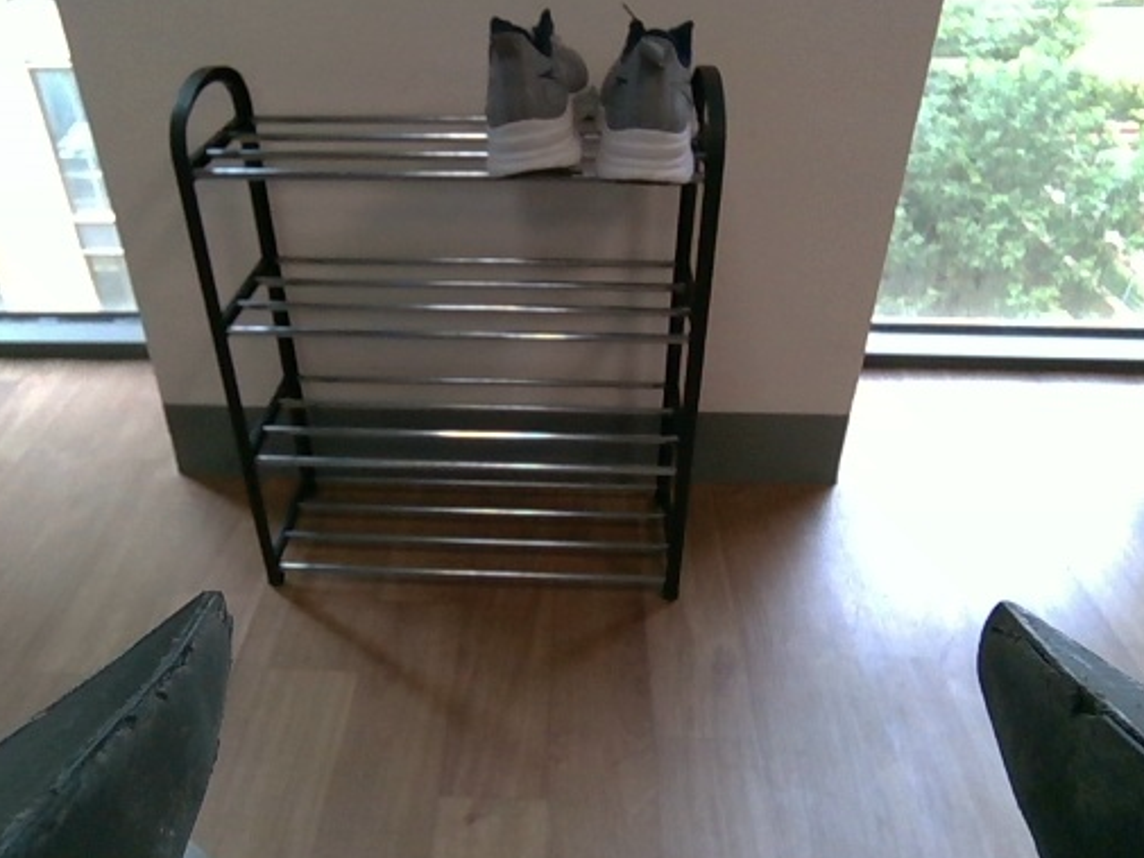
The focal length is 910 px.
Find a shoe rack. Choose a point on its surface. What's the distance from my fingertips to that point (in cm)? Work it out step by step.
Where the fingertips would meet: pixel (603, 625), depth ≈ 10.0 cm
Shoe rack: pixel (438, 501), depth ≈ 117.9 cm
Ahead = object depth − fingertip depth = 117.9 − 10.0 = 107.9 cm
Right of the fingertips ≈ -13.1 cm
Down from the fingertips ≈ 8.0 cm
Distance = √(ahead² + right² + down²) = √(107.9² + (-13.1)² + 8.0²) = 109.0 cm
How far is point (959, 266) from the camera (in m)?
1.45
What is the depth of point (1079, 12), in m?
1.24
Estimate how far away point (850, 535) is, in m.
1.14
